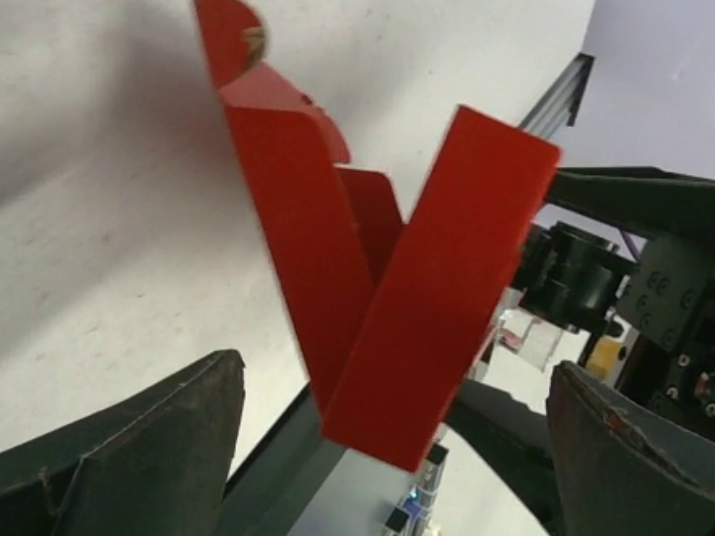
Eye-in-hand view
Out of pixel <220, 177> and pixel <405, 346>, which is closer in?

pixel <405, 346>

nearer the camera? pixel <457, 505> or pixel <17, 198>

pixel <17, 198>

Estimate how far pixel <36, 140> lies from pixel <405, 346> in the physical scene. In centimetres, please. Just the number.

10.3

Estimate how far from the lens pixel <325, 142> is. In centimetres, please. Just the number.

15.8

does pixel <283, 4> sit closer to the lens than pixel <36, 140> does
(Y/N)

N.

